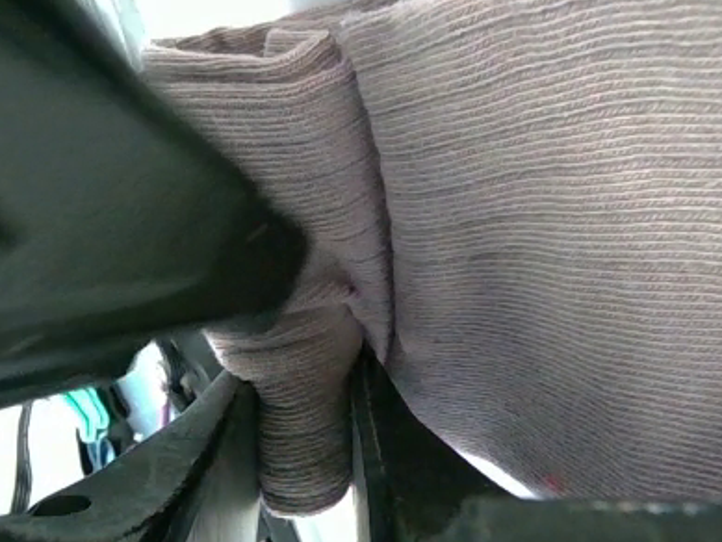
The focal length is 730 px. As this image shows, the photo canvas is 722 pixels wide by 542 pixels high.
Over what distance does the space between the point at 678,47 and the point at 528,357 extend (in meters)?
0.050

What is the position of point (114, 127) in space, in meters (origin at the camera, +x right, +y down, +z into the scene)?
(-0.026, -0.015, 0.075)

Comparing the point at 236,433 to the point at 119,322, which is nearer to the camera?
the point at 119,322

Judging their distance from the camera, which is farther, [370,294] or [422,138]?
[370,294]

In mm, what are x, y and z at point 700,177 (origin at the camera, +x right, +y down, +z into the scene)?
(34, -9, 74)

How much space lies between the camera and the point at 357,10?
10.4cm

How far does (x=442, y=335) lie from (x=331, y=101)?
4.2 centimetres

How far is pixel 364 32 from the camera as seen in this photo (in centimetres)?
10.0

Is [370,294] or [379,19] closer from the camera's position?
[379,19]

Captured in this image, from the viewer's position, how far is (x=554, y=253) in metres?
0.092

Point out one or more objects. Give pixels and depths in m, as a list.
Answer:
- taupe sock (598, 169): 0.082 m

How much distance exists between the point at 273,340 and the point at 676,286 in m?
0.064

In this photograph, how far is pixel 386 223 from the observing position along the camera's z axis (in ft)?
0.377

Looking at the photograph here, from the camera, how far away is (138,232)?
0.074 meters

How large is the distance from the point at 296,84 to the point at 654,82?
5.0cm

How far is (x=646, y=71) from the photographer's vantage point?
72mm

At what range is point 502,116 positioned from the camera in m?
0.087

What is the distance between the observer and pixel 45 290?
0.064 metres
